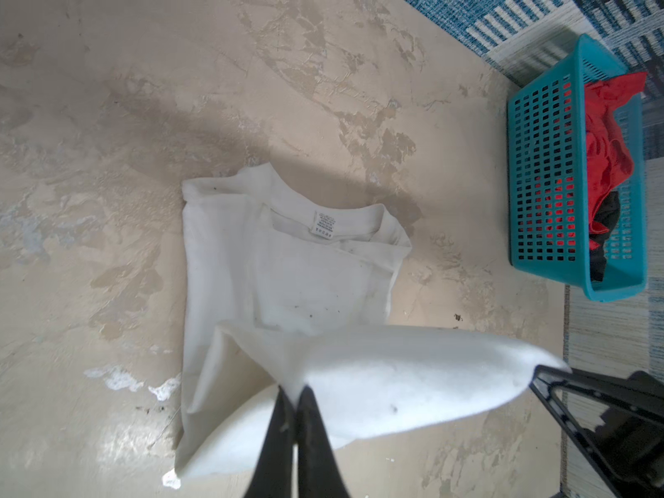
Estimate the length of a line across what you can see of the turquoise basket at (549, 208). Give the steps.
Real size ≈ 31.0 cm
Opposite edges: (573, 51), (579, 286)
Size in the image = √((579 − 573)² + (286 − 51)²) = 235 px
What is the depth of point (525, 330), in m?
0.496
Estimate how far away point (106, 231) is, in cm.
21.6
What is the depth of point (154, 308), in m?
0.229
